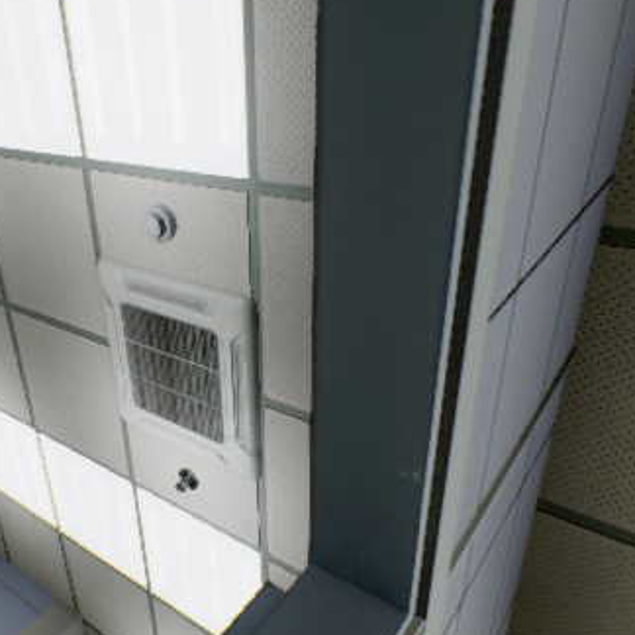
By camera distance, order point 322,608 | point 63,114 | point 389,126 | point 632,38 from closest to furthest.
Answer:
point 389,126 → point 322,608 → point 632,38 → point 63,114

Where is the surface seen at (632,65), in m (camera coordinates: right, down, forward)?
(0.73, -0.60, 1.68)

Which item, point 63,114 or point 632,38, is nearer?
point 632,38

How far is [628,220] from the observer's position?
1908 mm

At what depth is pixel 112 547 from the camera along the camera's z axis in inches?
169

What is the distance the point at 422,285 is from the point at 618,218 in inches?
49.3

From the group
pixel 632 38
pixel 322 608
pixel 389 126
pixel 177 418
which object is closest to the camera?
pixel 389 126

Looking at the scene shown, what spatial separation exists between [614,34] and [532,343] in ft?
2.10

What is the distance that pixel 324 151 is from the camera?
88 cm

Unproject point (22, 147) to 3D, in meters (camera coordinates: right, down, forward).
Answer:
(-1.57, -0.90, 3.12)

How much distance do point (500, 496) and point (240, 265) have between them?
1.44 m

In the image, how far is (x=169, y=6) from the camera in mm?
2355

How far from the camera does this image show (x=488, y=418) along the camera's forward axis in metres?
1.30

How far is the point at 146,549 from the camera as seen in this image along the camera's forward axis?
13.3ft

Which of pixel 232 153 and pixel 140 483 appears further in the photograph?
pixel 140 483

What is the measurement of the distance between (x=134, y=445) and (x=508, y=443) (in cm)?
263

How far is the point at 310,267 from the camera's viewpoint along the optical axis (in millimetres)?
2493

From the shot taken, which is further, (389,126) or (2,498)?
(2,498)

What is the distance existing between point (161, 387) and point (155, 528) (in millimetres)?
1221

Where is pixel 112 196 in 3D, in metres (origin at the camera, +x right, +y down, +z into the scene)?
(-1.00, -0.58, 2.91)

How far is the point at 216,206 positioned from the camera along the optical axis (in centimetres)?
261

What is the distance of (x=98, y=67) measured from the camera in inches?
104

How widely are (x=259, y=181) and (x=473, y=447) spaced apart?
1.55 meters
